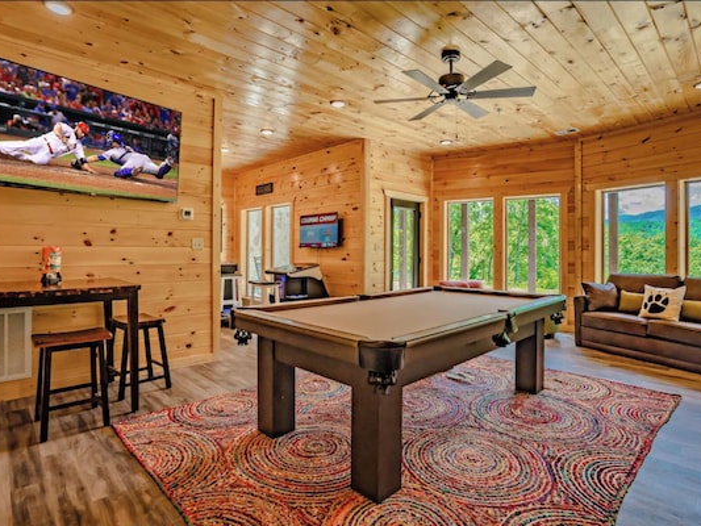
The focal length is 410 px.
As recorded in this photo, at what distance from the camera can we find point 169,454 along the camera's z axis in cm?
225

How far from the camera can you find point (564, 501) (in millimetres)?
1894

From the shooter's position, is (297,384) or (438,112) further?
(438,112)

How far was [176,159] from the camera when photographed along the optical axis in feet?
12.4

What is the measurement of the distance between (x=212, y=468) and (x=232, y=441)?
31 cm

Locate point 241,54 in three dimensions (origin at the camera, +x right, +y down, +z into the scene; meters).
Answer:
(-0.88, -1.68, 3.25)

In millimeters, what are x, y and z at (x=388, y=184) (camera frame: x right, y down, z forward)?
(576, -1197, 6220)

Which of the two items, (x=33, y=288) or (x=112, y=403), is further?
(x=112, y=403)

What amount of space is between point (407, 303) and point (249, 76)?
2500mm

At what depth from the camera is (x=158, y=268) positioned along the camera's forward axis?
3.77m

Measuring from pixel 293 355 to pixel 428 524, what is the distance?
1049mm

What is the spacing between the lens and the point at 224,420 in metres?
2.72

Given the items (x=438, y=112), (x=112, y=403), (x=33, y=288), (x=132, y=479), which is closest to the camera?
(x=132, y=479)

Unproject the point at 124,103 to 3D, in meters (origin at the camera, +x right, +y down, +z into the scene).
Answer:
(-1.94, -1.37, 3.42)

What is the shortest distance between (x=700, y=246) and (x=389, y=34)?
4.62 metres

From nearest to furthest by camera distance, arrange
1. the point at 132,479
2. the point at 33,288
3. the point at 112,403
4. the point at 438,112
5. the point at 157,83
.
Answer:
1. the point at 132,479
2. the point at 33,288
3. the point at 112,403
4. the point at 157,83
5. the point at 438,112

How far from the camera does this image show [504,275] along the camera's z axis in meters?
6.41

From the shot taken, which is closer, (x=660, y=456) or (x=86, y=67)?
(x=660, y=456)

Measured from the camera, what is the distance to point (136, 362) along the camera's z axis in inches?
113

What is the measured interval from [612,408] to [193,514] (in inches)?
114

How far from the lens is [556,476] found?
210 centimetres

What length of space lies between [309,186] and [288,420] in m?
4.70

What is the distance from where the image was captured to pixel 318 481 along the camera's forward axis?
2.01m
